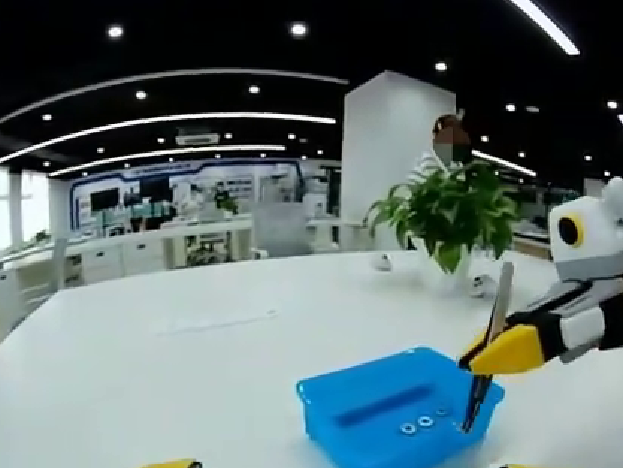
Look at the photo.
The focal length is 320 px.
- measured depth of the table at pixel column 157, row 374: 14.2 inches.
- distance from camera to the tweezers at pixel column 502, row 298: 6.9 inches.
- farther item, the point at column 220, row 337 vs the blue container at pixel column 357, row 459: The point at column 220, row 337.
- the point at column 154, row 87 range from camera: 136.3 inches.
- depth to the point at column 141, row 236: 89.7 inches.
